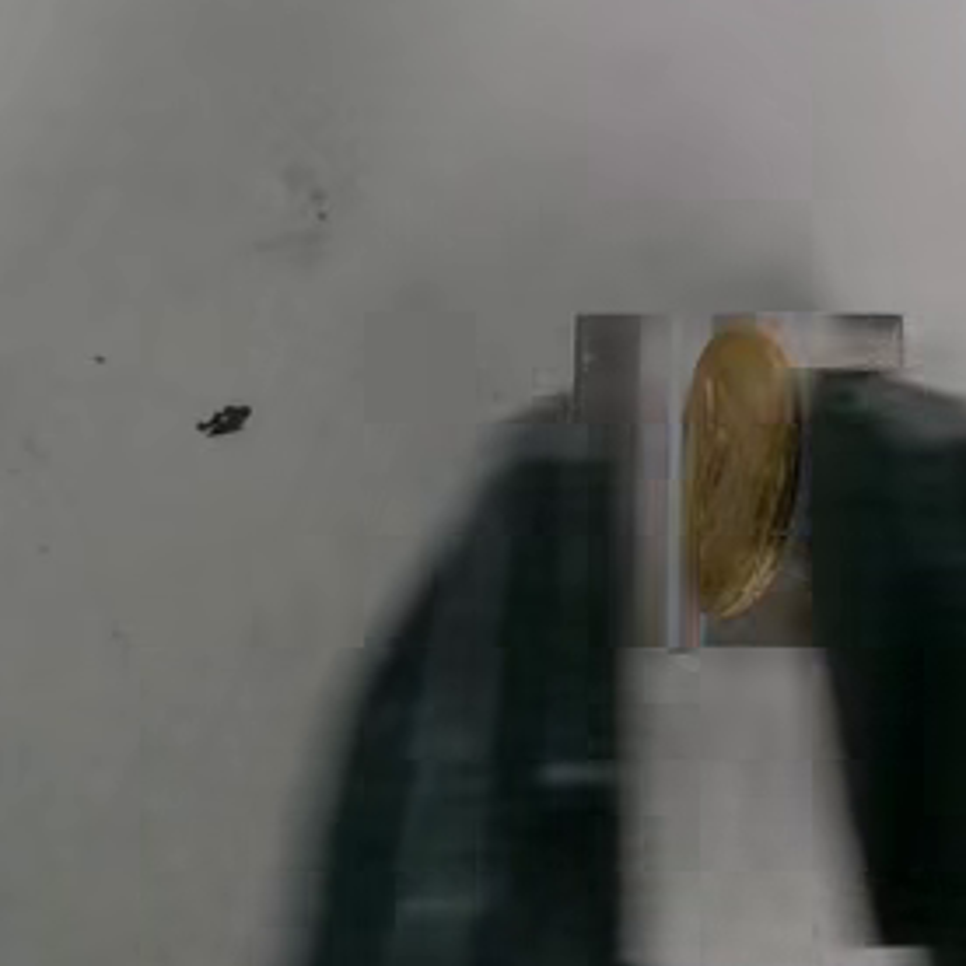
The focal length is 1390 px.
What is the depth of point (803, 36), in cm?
15.2
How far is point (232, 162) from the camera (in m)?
0.15
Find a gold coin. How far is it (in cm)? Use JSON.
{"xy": [740, 421], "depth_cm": 10.2}
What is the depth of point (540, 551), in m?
0.08
